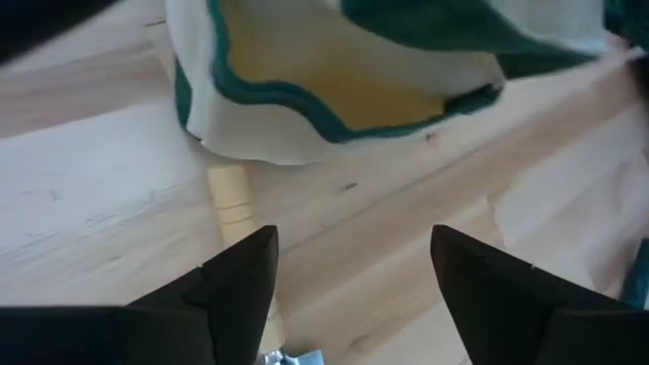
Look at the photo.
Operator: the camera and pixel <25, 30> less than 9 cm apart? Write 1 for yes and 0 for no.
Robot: 0
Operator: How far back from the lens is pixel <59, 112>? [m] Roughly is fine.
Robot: about 0.15 m
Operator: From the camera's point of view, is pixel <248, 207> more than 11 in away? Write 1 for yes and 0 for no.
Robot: 0
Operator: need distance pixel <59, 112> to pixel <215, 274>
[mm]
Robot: about 144 mm
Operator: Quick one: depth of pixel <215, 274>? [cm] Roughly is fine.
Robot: about 7 cm
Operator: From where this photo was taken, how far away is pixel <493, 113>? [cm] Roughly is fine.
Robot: about 27 cm
